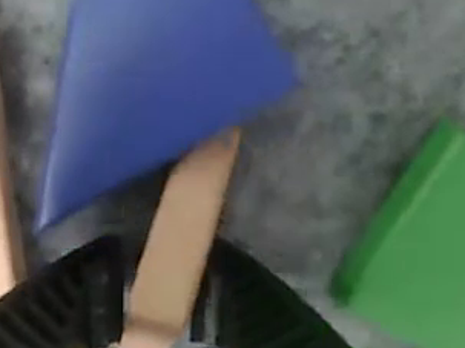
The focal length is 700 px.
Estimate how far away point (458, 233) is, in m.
0.110
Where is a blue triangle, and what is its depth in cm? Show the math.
Position in the image: (171, 62)
Edge pixels: (72, 5), (272, 37)
Size in the image = √((272 - 72)² + (37 - 5)²) = 203 px
Real size ≈ 2.9 cm
Distance from the camera = focal length · real size / size in the image = 700 · 2.9 / 203 = 10.0 cm
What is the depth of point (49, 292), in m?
0.106
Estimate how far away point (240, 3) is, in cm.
9.7
